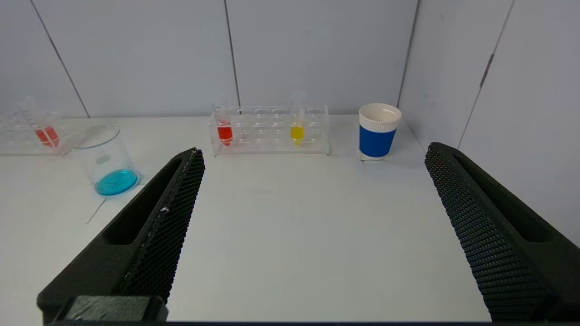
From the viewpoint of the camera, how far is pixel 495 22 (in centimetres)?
37.9

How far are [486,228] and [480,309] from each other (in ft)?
1.118

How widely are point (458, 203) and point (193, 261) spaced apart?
0.380 m

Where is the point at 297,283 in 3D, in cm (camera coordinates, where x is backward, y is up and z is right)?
(-37.7, -14.9, 0.7)

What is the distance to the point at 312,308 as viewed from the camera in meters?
0.351

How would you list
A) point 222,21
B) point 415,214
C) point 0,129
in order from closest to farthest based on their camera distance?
point 415,214 → point 222,21 → point 0,129

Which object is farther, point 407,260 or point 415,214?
point 415,214

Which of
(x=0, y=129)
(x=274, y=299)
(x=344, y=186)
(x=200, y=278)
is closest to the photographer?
(x=274, y=299)

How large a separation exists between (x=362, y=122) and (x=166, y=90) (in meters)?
0.482

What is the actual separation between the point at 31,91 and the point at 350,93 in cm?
78.2

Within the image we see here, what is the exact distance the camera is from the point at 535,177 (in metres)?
0.319

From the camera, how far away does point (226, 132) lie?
1.925ft

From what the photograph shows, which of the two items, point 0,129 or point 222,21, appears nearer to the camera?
point 222,21

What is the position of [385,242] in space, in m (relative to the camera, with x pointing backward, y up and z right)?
(-0.424, -0.109, 0.134)

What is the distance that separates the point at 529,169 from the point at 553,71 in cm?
10.4

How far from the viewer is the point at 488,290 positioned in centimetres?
8.4

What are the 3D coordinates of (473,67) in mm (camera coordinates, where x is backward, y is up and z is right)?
(-427, 145, 264)

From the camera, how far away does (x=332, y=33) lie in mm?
640

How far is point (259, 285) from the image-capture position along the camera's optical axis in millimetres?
377

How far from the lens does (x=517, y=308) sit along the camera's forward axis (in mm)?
73

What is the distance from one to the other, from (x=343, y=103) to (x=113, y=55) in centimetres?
54.9

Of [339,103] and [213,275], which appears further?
[339,103]

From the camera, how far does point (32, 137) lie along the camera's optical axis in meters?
0.646
